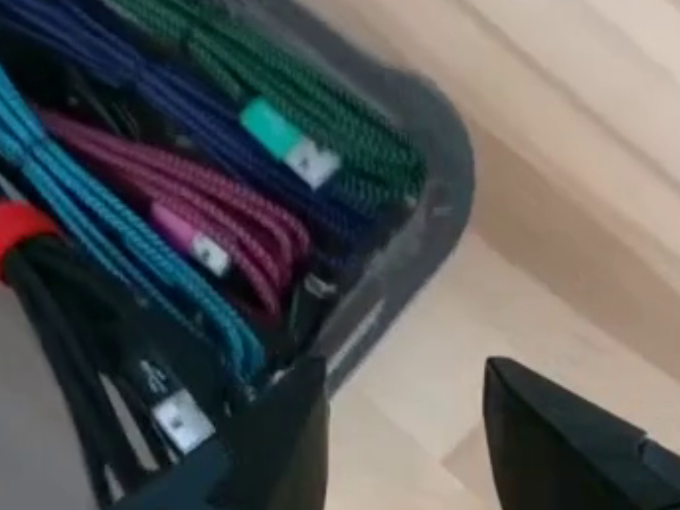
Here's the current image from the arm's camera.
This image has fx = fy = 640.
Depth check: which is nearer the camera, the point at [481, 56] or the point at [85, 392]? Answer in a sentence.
I'd say the point at [85, 392].
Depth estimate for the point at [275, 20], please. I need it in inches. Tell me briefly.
Maybe 8.3 in.
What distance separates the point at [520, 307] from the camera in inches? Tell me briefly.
Approximately 8.3 in.
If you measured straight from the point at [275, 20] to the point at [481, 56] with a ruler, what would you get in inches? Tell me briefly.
About 2.6 in.
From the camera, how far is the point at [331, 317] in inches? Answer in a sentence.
I'd say 7.4 in.
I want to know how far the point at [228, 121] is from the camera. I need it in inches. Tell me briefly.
Around 7.4 in.
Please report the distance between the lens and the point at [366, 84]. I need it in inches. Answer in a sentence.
Its depth is about 8.2 in.
